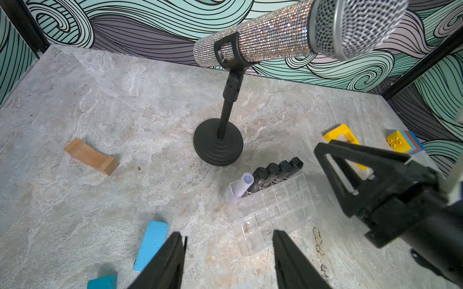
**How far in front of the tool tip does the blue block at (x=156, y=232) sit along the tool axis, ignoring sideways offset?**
3.7 inches

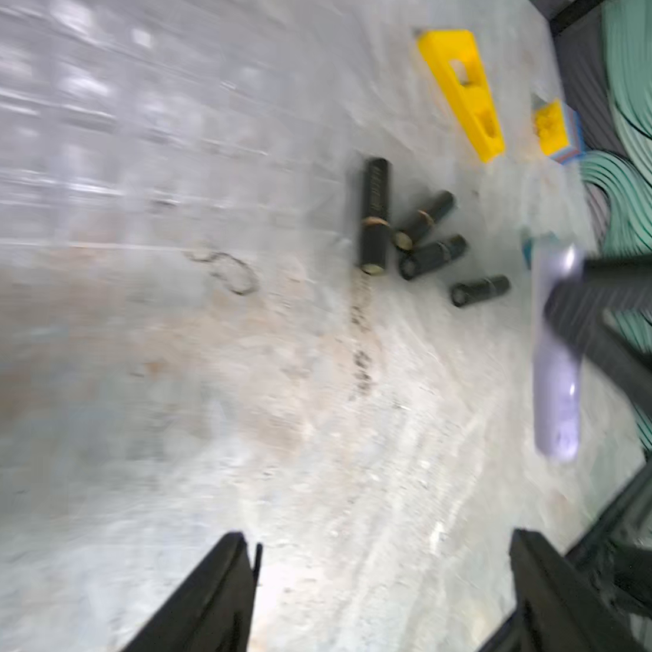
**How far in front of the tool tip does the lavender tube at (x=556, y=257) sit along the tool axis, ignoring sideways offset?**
2.8 inches

